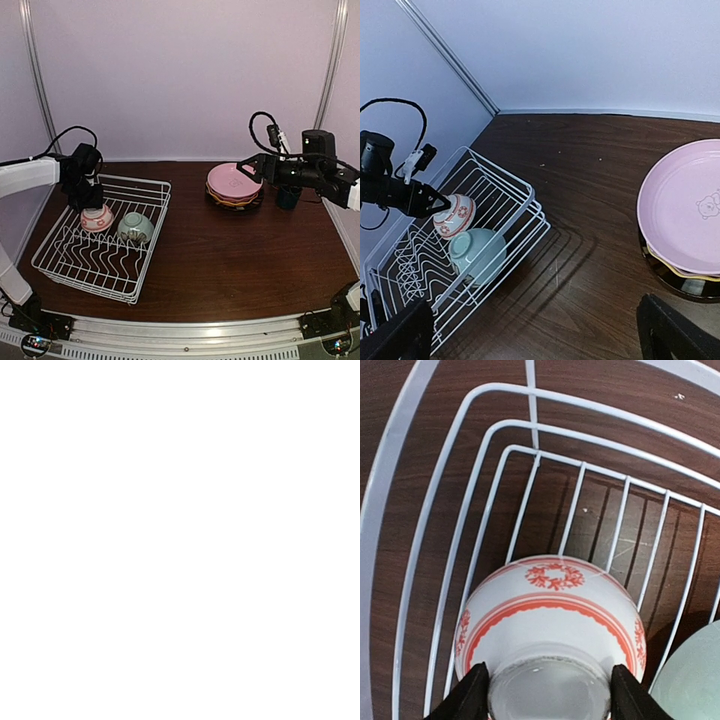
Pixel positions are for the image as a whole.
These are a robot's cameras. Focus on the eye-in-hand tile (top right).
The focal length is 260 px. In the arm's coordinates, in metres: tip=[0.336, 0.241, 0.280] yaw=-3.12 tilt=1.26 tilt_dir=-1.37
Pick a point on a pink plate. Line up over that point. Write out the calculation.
Pink plate: at (708, 206)
Going straight down, the gripper lands at: (639, 351)
Gap right in the picture ≈ 0.138 m
Gap up in the picture ≈ 0.141 m
Picture right, in the arm's axes = (cos(yaw), sin(yaw)) = (cos(-3.12), sin(-3.12)) = (-1.000, -0.022)
Picture up, in the arm's axes = (-sin(yaw), cos(yaw)) = (0.022, -1.000)
Move = gap right * picture right + gap up * picture up = 0.138 * (-1.000, -0.022) + 0.141 * (0.022, -1.000) = (-0.135, -0.144) m
Target = tip + move = (0.336, 0.241) + (-0.135, -0.144) = (0.201, 0.097) m
Distance to move = sqrt((-0.135)^2 + (-0.144)^2) = 0.197 m
Already lined up (within 0.02 m)? 0.197 >= 0.02, so no
